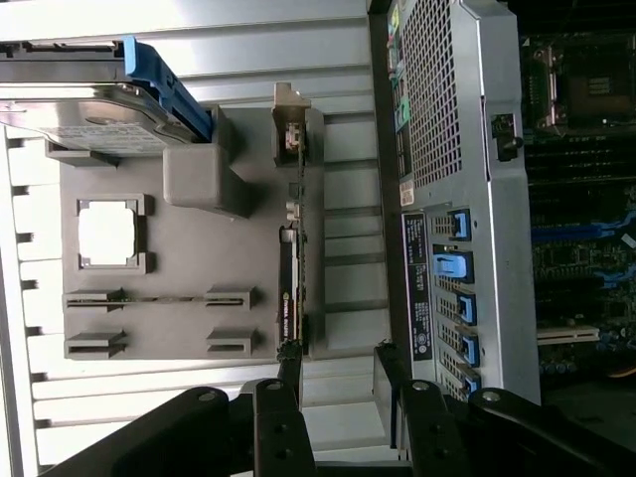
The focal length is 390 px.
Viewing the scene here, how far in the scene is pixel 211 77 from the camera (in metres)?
0.33

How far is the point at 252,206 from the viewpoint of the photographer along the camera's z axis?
0.33m

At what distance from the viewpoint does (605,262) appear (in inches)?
12.42

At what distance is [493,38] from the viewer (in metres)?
0.16

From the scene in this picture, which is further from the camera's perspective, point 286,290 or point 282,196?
point 282,196

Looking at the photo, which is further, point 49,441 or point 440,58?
point 49,441

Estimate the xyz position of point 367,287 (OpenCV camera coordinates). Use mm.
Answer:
(43, 38, 333)

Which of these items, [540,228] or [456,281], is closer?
[456,281]

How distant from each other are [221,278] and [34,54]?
7.72 inches

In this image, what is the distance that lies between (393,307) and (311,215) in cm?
10.1

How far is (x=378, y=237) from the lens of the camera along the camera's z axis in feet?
1.09

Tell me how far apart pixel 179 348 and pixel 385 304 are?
17.6cm

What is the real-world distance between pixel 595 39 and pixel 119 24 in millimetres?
389

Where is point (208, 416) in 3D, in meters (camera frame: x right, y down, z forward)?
(-0.026, 0.041, 0.092)

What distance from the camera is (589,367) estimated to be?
0.31m

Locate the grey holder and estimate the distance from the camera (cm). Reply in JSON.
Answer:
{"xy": [179, 267], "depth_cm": 32.4}

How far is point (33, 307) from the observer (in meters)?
0.33

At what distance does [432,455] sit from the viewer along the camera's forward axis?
0.07 meters
